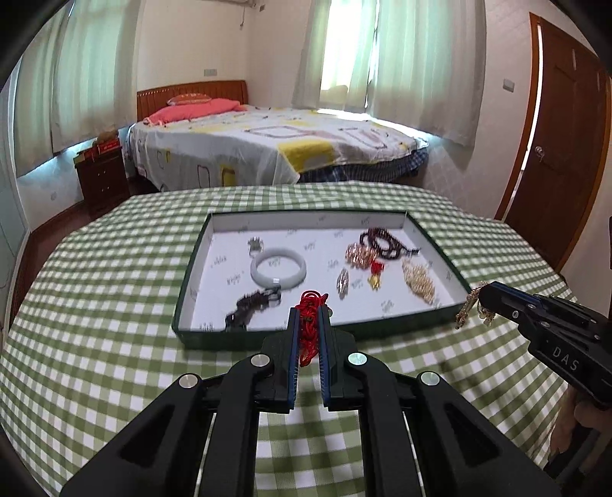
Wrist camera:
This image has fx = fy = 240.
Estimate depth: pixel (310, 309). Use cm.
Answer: 13.3 cm
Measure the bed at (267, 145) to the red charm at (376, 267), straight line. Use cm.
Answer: 46.4 cm
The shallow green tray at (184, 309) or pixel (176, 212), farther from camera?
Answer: pixel (176, 212)
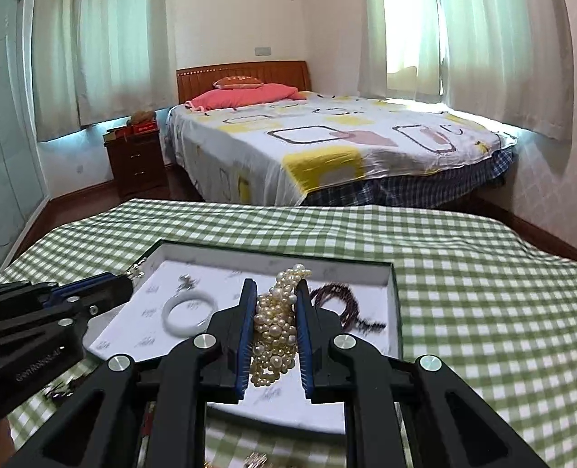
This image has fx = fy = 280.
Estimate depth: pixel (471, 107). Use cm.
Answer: 125.0 cm
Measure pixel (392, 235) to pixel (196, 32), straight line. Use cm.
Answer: 260.2 cm
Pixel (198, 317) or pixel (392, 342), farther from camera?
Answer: pixel (198, 317)
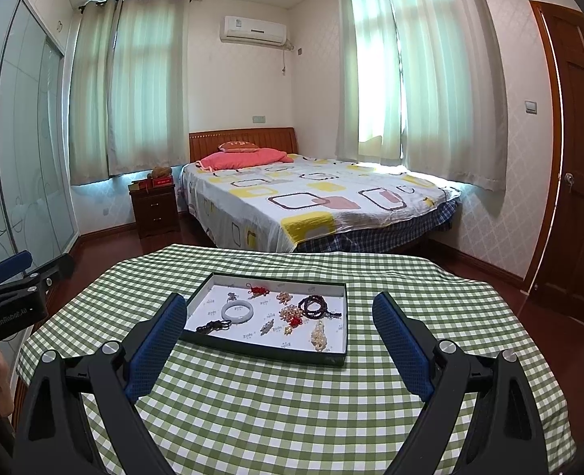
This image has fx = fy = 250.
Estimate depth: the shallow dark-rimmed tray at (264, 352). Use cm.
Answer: 39.2 cm
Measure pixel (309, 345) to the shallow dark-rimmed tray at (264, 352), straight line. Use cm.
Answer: 8.8 cm
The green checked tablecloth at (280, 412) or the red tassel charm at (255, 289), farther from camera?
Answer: the red tassel charm
